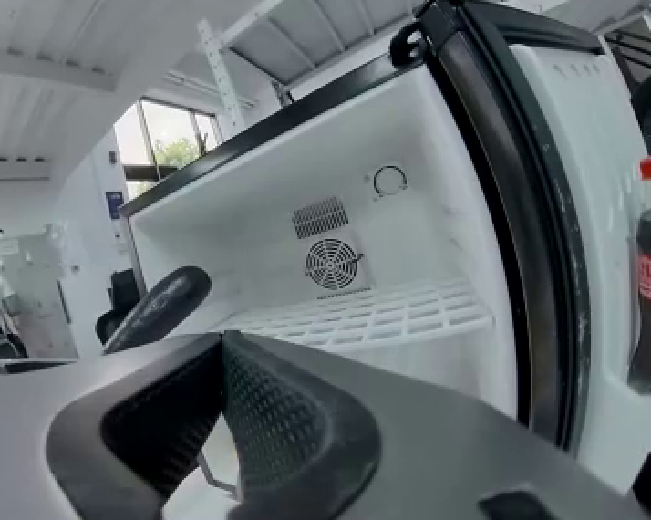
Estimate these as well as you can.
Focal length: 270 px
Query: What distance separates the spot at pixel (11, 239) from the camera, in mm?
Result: 1634 millimetres
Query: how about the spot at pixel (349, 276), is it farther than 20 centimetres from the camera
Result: yes
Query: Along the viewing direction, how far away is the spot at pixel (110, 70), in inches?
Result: 56.7 inches
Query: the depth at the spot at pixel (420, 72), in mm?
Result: 183 millimetres
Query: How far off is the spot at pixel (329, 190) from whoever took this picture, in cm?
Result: 42.9 centimetres
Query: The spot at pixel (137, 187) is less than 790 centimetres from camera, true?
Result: yes
